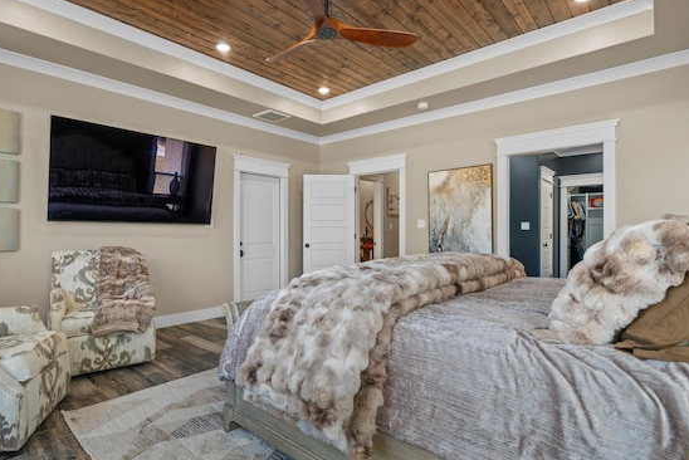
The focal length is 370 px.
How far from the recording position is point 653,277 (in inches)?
45.0

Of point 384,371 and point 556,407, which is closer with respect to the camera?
point 556,407

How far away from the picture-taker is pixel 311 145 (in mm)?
5996

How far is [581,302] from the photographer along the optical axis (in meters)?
1.27

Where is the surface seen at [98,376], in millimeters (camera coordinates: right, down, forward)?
(-1904, 1131, 2786)

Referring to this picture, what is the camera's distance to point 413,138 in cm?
512

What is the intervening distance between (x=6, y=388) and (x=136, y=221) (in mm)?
2382

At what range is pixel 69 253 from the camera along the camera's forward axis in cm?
328

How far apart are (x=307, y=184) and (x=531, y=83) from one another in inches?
120

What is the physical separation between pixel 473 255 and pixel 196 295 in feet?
11.2

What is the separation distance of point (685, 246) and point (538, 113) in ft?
11.6

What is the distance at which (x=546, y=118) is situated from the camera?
413cm

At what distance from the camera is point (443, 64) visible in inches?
163

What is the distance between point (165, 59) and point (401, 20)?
7.54 feet

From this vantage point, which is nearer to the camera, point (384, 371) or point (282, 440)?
point (384, 371)

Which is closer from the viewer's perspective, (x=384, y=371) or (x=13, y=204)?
(x=384, y=371)

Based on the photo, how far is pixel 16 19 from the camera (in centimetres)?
270

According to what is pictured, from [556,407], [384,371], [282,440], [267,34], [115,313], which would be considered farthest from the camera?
[267,34]

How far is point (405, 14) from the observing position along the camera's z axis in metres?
3.19

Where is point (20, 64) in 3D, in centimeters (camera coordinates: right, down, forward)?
(-292, -149, 317)

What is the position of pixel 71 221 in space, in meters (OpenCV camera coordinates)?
(-2.67, -0.08, 3.48)

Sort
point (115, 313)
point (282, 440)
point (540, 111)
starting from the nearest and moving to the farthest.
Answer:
1. point (282, 440)
2. point (115, 313)
3. point (540, 111)

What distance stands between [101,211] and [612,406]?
417 centimetres
